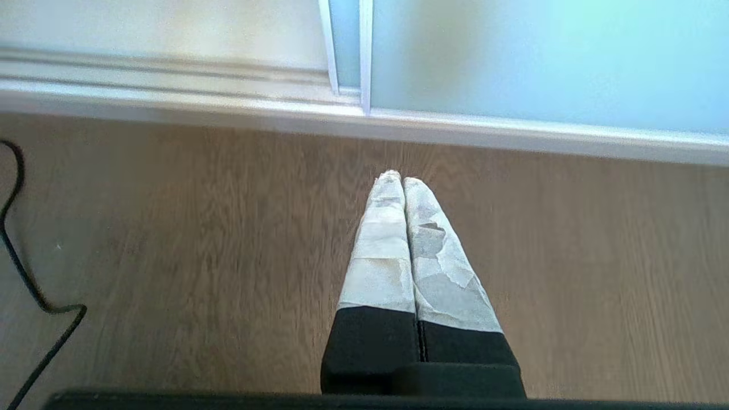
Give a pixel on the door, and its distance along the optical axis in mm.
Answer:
(540, 62), 520 mm

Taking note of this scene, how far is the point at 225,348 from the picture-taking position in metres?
0.619

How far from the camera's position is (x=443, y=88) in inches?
23.28

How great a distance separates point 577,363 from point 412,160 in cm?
46.4

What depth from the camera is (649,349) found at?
2.081 ft

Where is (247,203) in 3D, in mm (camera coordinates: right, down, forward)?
(-225, -5, 696)

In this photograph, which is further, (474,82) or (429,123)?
(429,123)

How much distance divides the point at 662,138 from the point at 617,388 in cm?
45.3

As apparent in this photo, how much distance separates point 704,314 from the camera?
65.4 cm

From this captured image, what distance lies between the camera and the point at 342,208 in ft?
2.280

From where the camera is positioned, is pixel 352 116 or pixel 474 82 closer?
pixel 474 82

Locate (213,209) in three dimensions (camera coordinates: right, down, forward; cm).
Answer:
(-28.7, 0.8, 69.0)

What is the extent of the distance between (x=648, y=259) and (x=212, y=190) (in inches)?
32.85

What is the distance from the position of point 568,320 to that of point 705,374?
0.244 metres

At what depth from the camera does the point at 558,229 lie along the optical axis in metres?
0.690

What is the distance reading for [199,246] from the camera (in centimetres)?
67.0

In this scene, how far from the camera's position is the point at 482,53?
1.681 feet
